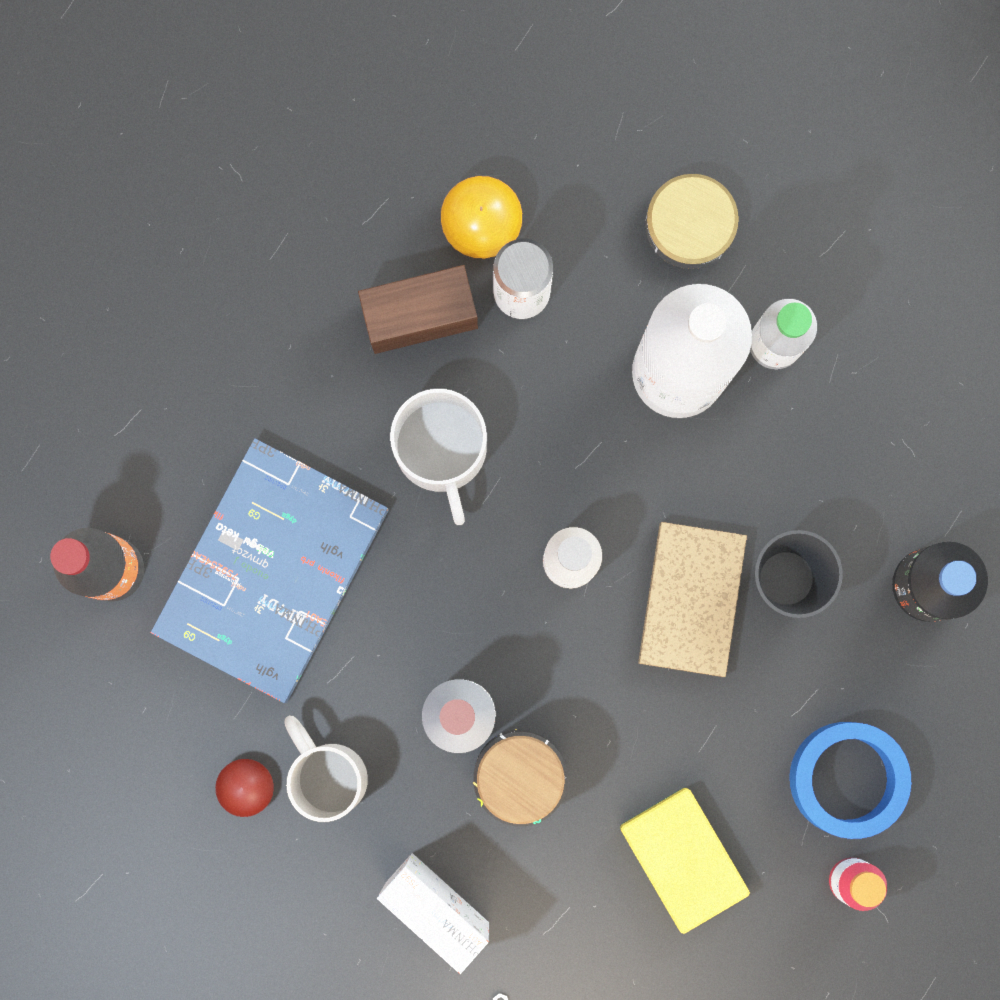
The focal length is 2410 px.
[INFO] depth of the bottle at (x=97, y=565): 2.08 m
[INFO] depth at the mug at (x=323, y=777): 2.23 m
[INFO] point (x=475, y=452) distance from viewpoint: 2.26 m
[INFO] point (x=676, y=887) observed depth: 2.20 m
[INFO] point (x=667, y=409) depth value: 2.22 m
